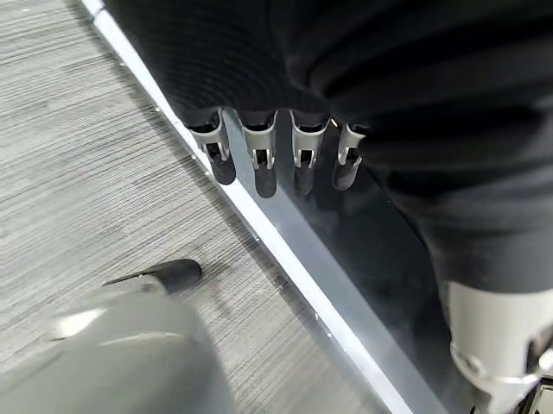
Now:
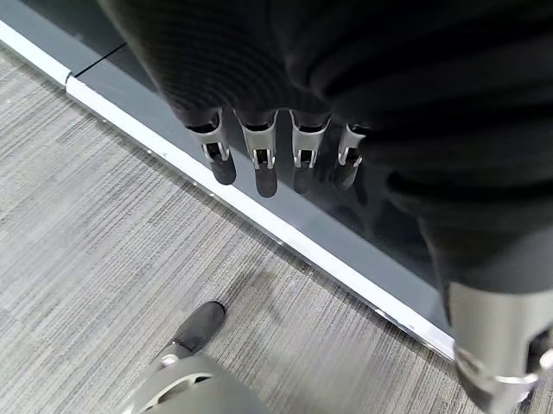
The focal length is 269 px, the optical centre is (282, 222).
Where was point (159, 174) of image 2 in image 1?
[160, 140]
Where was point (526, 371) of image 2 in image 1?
on the gripper
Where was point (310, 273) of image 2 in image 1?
[280, 287]
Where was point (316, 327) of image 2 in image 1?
[269, 341]
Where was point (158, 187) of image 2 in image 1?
[155, 152]
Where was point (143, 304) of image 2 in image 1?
[97, 267]
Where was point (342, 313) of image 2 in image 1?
[298, 335]
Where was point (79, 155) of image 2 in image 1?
[81, 91]
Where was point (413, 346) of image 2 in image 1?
[353, 386]
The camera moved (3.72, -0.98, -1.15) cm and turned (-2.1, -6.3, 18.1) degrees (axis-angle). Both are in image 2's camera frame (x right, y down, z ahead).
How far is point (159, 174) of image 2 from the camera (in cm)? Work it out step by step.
Same point in image 1: (160, 140)
Lens distortion: small
With the camera's turn undone = (160, 140) rotated by (2.1, 6.3, -18.1) degrees = (173, 169)
Parallax in x = 173 - 159 = 14 px
Pixels from centre = 173 - 282 = -109 px
Depth = (focal length * move right - pixels from centre * move ahead) / parallax = (269 * 3.72 - (-109) * (-1.15)) / 14 = (1000.68 - 125.35) / 14 = 875.33 / 14 = 62.5 cm
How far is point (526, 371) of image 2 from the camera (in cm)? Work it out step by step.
Same point in image 1: it moves with the camera, so can't triangulate
Depth by eye: about 7.1 cm
